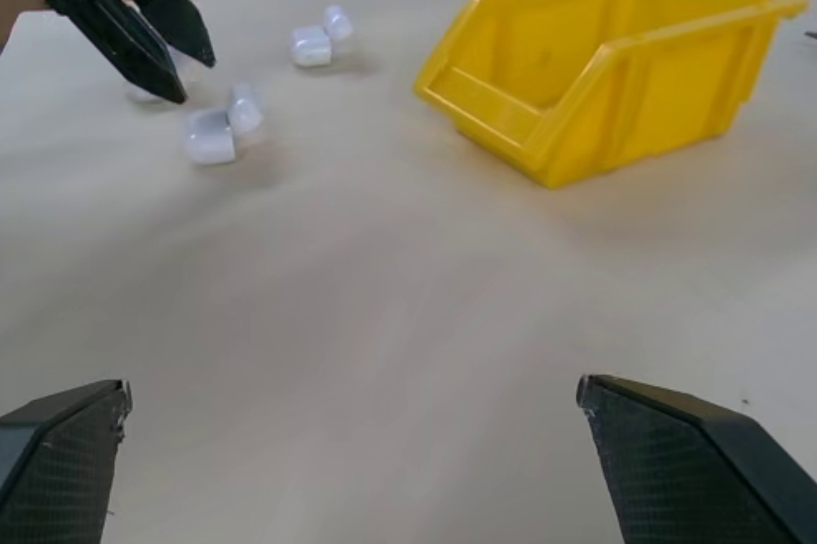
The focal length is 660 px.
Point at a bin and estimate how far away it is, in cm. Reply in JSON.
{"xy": [601, 57], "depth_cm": 31.2}
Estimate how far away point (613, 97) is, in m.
0.327
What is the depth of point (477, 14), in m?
0.387
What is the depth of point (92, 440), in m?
0.087
